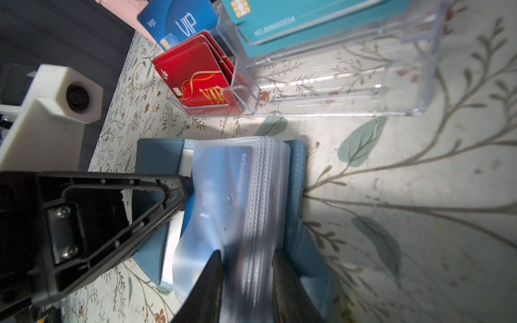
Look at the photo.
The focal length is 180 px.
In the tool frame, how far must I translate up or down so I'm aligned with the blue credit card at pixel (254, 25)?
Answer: The gripper should go 10.5 cm up.
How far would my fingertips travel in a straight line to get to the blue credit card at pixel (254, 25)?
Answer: It's 12.4 cm.
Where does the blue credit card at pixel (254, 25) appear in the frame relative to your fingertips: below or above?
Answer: In the frame, the blue credit card at pixel (254, 25) is above the fingertips.
